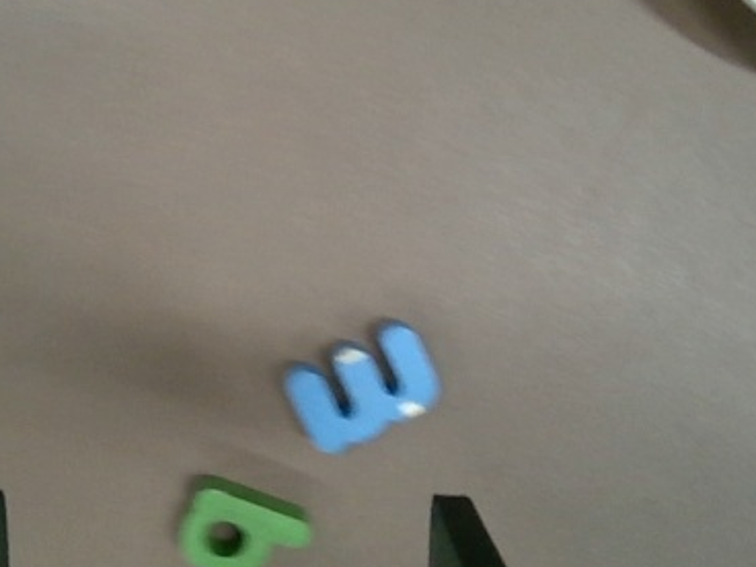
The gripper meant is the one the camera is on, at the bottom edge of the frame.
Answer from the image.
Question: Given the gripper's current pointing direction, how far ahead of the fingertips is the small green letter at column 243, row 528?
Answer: 5.1 centimeters

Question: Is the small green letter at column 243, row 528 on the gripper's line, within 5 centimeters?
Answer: yes

